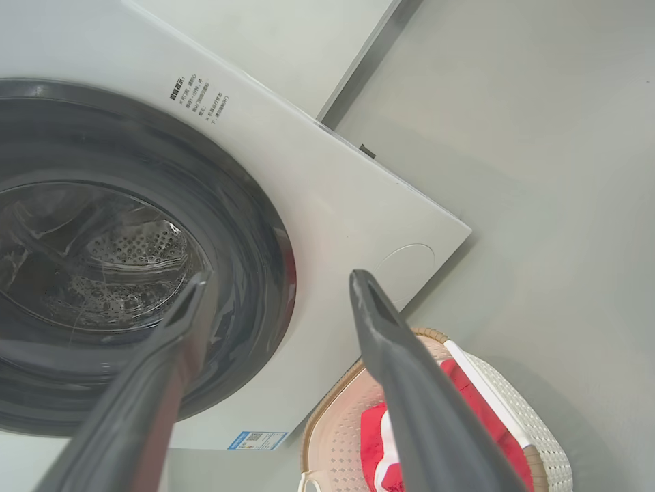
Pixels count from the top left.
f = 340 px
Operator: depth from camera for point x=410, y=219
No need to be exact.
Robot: 50 cm
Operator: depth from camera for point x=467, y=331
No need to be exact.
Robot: 53 cm
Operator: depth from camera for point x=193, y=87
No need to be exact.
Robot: 32 cm
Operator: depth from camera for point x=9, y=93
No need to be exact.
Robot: 26 cm
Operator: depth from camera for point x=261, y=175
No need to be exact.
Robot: 39 cm
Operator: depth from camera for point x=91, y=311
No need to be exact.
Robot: 45 cm
